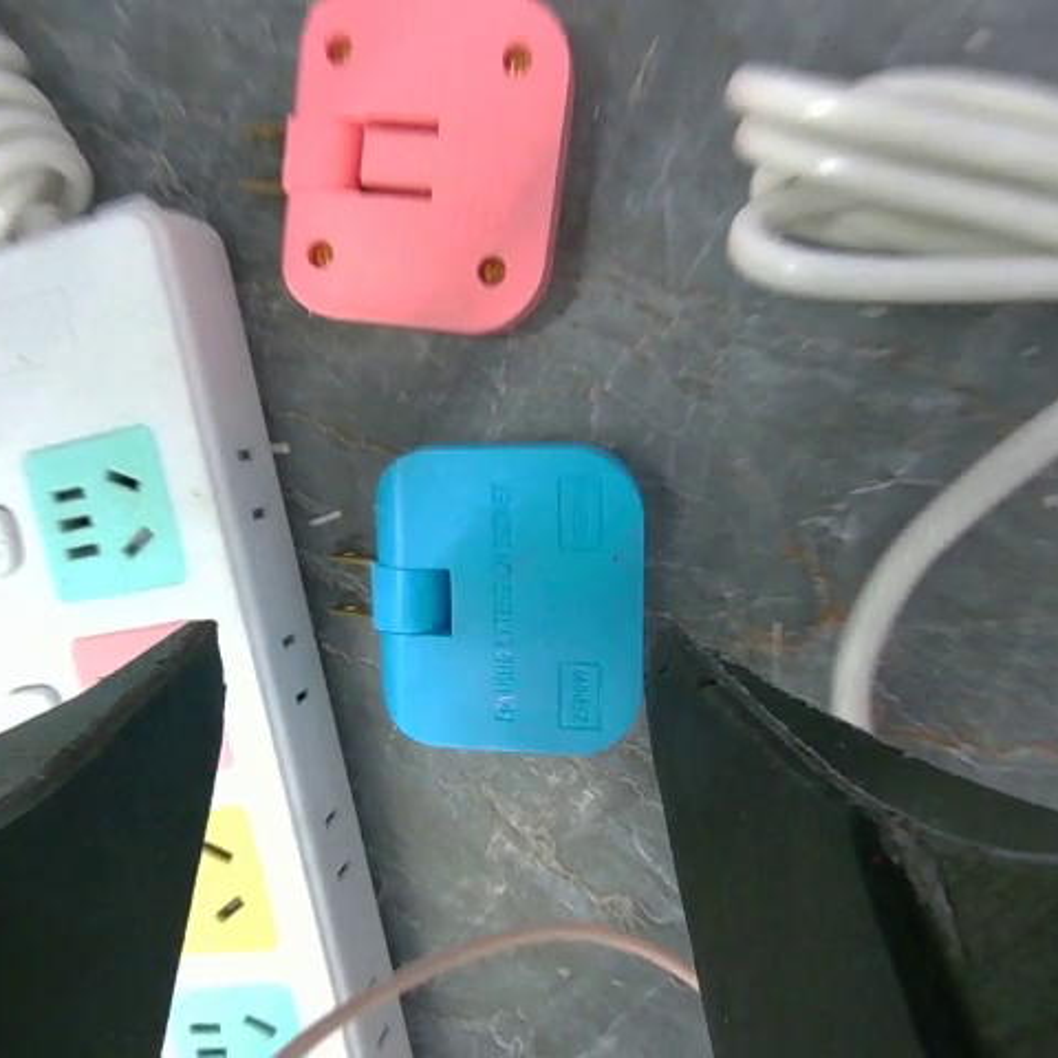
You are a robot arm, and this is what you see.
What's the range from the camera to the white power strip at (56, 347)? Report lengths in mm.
About 200 mm from the camera.
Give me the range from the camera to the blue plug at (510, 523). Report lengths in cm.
Approximately 19.5 cm.
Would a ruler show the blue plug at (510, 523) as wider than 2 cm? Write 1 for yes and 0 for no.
1
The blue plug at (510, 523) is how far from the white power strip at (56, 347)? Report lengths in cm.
About 10.2 cm.
